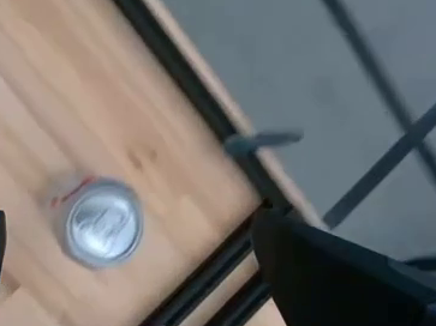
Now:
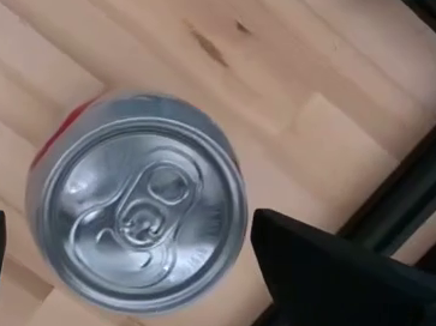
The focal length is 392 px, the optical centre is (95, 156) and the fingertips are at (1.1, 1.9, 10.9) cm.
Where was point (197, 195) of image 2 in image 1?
[130, 220]
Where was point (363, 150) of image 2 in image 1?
[205, 230]
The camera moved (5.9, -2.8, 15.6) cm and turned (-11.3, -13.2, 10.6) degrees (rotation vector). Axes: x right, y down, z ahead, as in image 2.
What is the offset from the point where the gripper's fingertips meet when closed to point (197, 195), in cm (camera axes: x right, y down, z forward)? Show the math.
Match in image 1: (130, 220)
Lens distortion: small
Corrected for the turn = (130, 220) rotated by (11.3, 13.2, -10.6) degrees = (228, 127)
Disparity in y = 127 - 195 = -68 px
Pixels from centre = 127 - 156 = -29 px
Depth = (focal length * move down - pixels from centre * move ahead) / disparity = (392 * (-2.8) - (-29) * 15.6) / (-68) = (-1097.6 - (-452.4)) / (-68) = -645.2 / (-68) = 9.5 cm
Right of the camera = (x - centre x) * depth / focal length = (197 - 95) * 9.5 / 392 = 2.5 cm
Down from the camera = (y - centre y) * depth / focal length = (195 - 156) * 9.5 / 392 = 0.9 cm
Offset = (right, down, depth) - fingertips = (2.5, 0.9, 9.5) - (1.1, 1.9, 10.9) = (1.4, -1.0, -1.4) cm
Between the fingers? maybe
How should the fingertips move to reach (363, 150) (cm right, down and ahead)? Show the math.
Match in image 1: (205, 230)
Lens distortion: small
Corrected for the turn = (205, 230) rotated by (11.3, 13.2, -10.6) degrees = (315, 123)
Disparity in x = 315 - 363 = -48 px
Pixels from centre = 315 - 95 = 220 px
Depth = (focal length * move right - pixels from centre * move ahead) / disparity = (392 * 5.9 - 220 * 15.6) / (-48) = (2312.8 - 3432) / (-48) = -1119.2 / (-48) = 23.3 cm
Right of the camera: about 16.1 cm
Down from the camera: about -0.4 cm
Offset = (right, down, depth) - fingertips = (16.1, -0.4, 23.3) - (1.1, 1.9, 10.9) = (15.0, -2.3, 12.4) cm
Between the fingers? no
